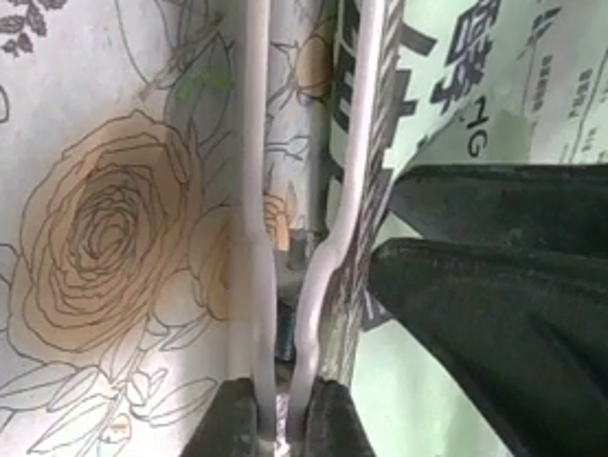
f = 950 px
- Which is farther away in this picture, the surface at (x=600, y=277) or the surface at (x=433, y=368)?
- The surface at (x=433, y=368)
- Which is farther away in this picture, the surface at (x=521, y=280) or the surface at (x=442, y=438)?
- The surface at (x=442, y=438)
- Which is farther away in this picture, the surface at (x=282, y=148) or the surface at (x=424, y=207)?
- The surface at (x=424, y=207)
